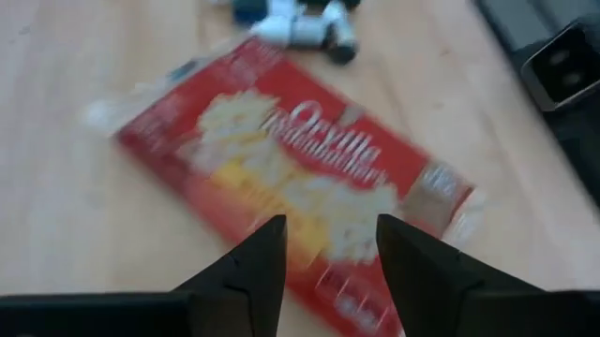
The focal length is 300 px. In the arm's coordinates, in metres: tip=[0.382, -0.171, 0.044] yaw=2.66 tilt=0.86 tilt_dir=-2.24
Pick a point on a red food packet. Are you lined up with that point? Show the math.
Red food packet: at (263, 146)
Going straight down, the gripper lands at: (313, 243)
Error right in the image ≈ -0.024 m
Error up in the image ≈ 0.048 m
Image right, in the arm's axes = (cos(yaw), sin(yaw)) = (cos(2.66), sin(2.66)) = (-0.886, 0.463)
Image up, in the arm's axes = (-sin(yaw), cos(yaw)) = (-0.463, -0.886)
Move = error right · image right + error up · image up = -0.024 · (-0.886, 0.463) + 0.048 · (-0.463, -0.886) = (-0.001, -0.054) m
Goal = tip + move = (0.382, -0.171) + (-0.001, -0.054) = (0.381, -0.225) m
Length of the move = √((-0.001)² + (-0.054)²) = 0.054 m
Lined up (within 0.02 m)? 0.054 ≥ 0.02, so no
